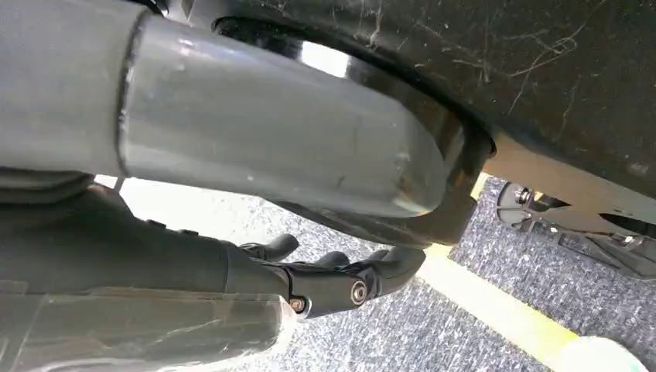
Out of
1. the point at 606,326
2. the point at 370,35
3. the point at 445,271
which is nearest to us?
the point at 370,35

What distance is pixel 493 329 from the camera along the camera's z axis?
781 mm

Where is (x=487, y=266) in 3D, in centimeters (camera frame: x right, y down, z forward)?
(40.0, 19.7, 83.7)

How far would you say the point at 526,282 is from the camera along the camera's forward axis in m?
0.770

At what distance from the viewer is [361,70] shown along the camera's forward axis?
10.6cm

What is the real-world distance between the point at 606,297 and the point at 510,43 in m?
0.800

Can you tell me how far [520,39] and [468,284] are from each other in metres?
0.851

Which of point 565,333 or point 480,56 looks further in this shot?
point 565,333

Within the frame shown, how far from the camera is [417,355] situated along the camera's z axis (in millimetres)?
887

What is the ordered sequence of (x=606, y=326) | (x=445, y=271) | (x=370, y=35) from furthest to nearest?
(x=445, y=271) > (x=606, y=326) > (x=370, y=35)

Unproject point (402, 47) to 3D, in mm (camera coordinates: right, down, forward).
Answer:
(22, -42, 99)

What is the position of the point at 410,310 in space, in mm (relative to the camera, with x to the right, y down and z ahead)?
(229, 341, 934)

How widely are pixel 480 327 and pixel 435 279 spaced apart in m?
0.158

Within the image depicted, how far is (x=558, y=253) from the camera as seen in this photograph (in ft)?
2.434

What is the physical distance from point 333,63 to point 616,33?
10.0cm

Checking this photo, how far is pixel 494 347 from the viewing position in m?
0.769

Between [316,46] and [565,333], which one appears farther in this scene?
[565,333]

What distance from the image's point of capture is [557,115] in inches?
4.57

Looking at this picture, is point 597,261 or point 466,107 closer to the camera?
point 466,107

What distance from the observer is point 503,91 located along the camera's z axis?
109 millimetres

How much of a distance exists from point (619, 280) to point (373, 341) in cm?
61.7

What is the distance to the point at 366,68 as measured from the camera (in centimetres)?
10.6

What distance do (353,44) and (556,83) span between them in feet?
0.235
